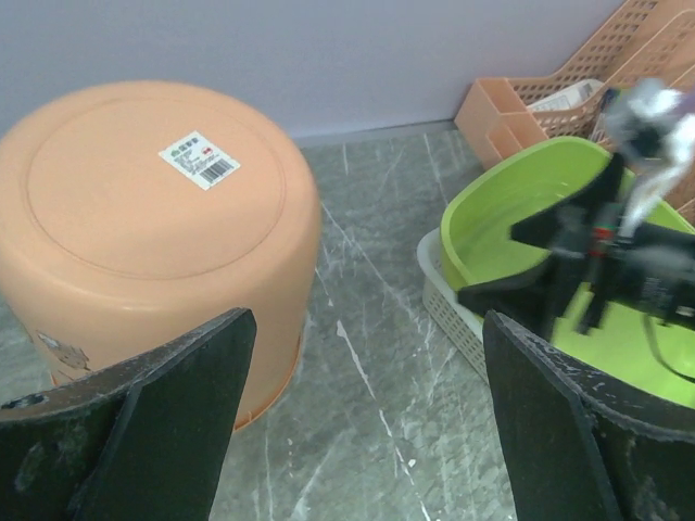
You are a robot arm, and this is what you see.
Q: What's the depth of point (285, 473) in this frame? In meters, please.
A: approximately 0.455 m
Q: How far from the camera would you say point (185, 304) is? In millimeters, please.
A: approximately 248 mm
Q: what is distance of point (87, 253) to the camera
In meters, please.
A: approximately 0.247 m
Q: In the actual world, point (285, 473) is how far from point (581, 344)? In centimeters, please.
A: approximately 35.3 cm
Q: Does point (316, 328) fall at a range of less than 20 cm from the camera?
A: no
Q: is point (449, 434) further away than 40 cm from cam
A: yes
